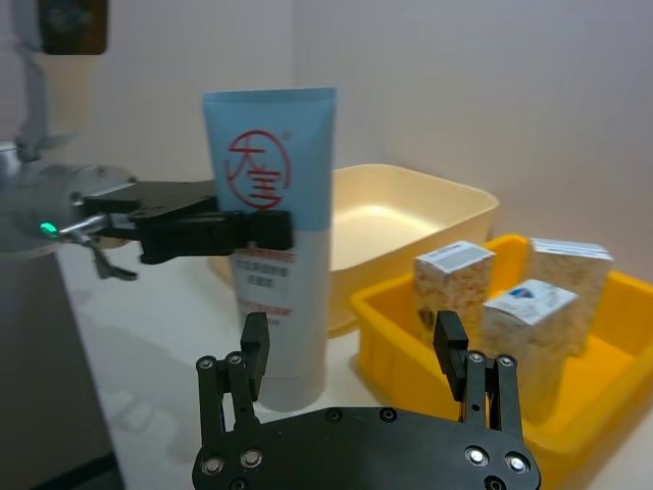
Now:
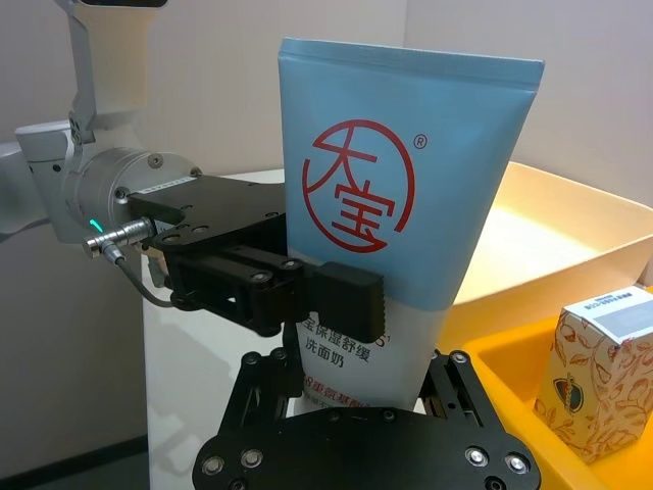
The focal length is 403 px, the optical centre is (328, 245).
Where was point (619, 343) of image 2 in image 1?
[449, 273]
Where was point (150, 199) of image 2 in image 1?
[105, 198]
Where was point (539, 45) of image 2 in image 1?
[397, 71]
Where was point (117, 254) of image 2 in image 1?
[86, 238]
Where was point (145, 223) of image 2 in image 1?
[103, 216]
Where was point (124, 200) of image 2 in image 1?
[80, 202]
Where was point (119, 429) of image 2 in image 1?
[29, 472]
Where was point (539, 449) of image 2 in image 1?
[403, 346]
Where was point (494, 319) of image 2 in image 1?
[376, 279]
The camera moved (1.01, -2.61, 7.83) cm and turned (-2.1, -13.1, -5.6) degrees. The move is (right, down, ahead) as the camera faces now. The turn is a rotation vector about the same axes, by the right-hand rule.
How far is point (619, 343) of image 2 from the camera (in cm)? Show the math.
Match in image 1: (449, 273)
Lens distortion: small
Without the rotation = (449, 273) rotated by (2.1, 13.1, 5.6) degrees = (555, 278)
Parallax in y = 278 - 343 = -65 px
Pixels from centre = 278 - 245 = 33 px
Depth = (focal length · move down - pixels from centre · move ahead) / parallax = (403 · (-2.61) - 33 · 7.83) / (-65) = (-1051.83 - 258.39) / (-65) = -1310.22 / (-65) = 20.2 cm
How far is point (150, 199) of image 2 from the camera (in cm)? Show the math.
Match in image 1: (105, 198)
Lens distortion: small
Without the rotation = (105, 198) rotated by (2.1, 13.1, 5.6) degrees = (218, 172)
Parallax in x = 218 - 150 = 68 px
Pixels from centre = 218 - 328 = -110 px
Depth = (focal length · move right - pixels from centre · move ahead) / parallax = (403 · 1.01 - (-110) · 7.83) / 68 = (407.03 - (-861.3)) / 68 = 1268.33 / 68 = 18.7 cm
